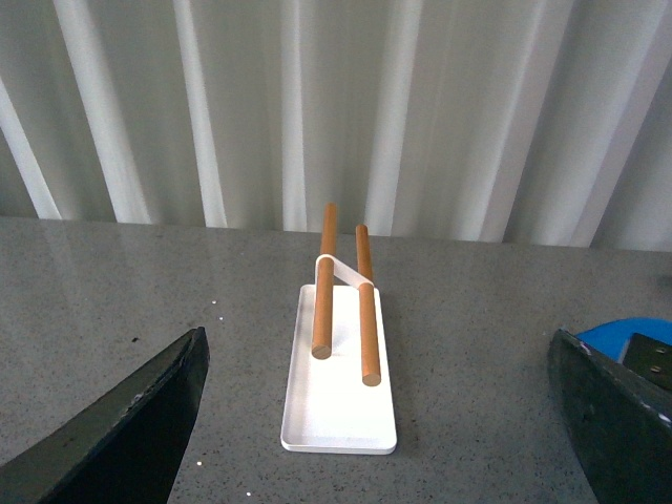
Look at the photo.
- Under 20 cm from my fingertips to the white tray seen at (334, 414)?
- no
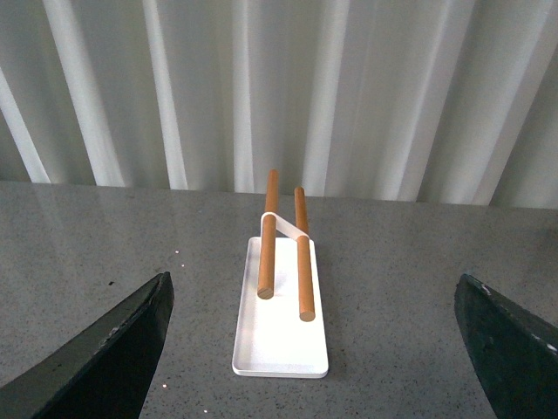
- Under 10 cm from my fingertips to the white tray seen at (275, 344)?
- no
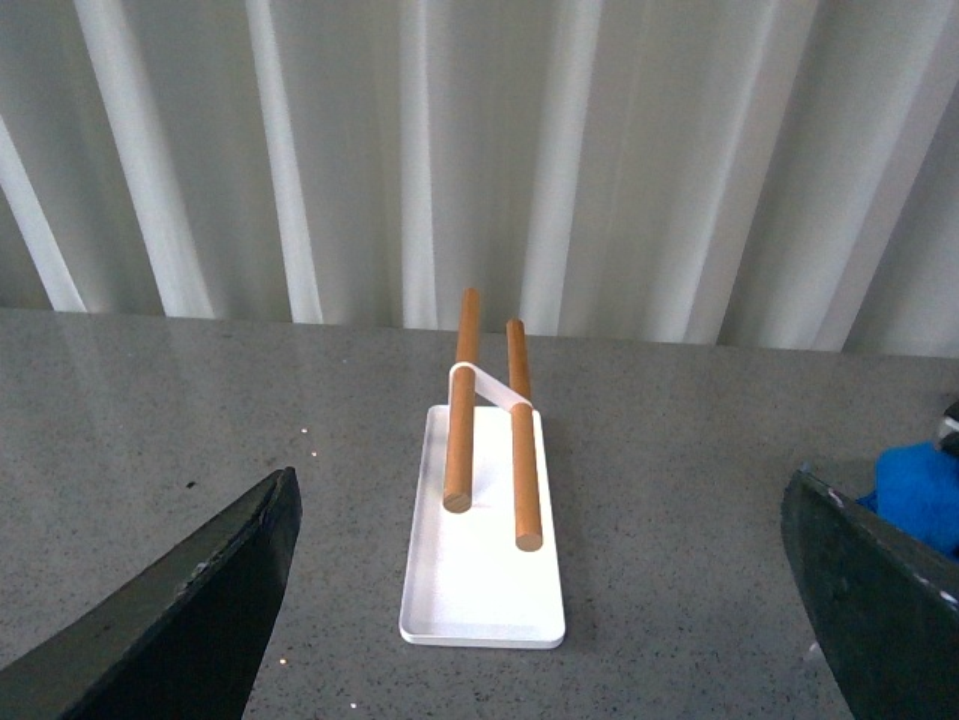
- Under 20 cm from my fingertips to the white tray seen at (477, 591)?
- no
